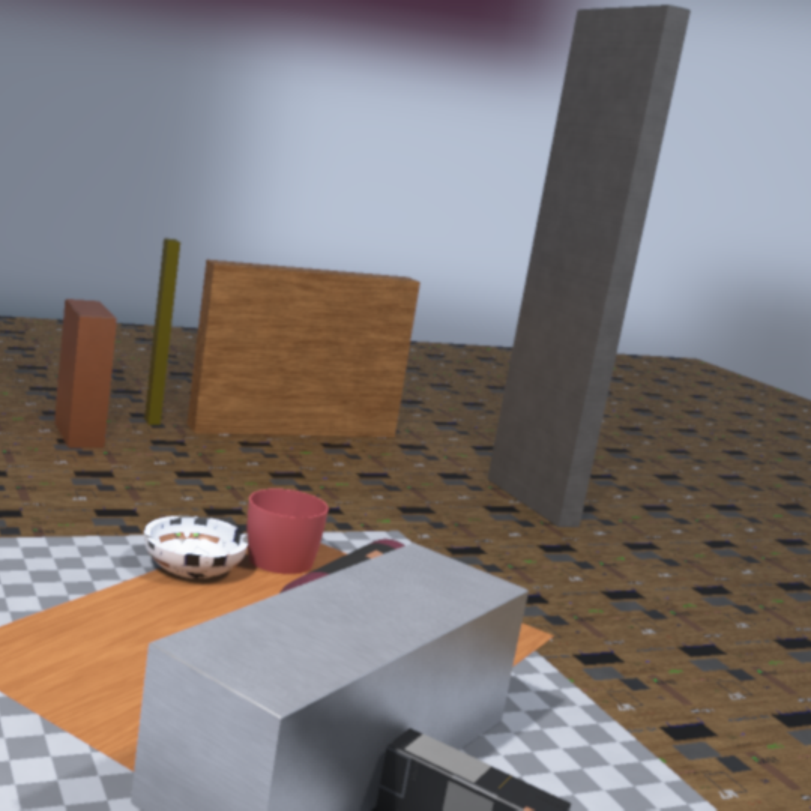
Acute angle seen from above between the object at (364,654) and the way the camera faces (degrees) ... 32
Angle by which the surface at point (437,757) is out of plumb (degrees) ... 90
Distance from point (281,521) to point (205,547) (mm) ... 78
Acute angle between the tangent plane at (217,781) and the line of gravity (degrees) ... 0
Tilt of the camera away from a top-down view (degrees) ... 76
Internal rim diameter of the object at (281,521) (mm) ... 66
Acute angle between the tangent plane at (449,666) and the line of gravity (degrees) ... 0
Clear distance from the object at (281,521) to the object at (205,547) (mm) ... 7
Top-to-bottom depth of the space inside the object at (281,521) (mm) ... 52
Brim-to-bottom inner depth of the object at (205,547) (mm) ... 25
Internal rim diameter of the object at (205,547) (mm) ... 78
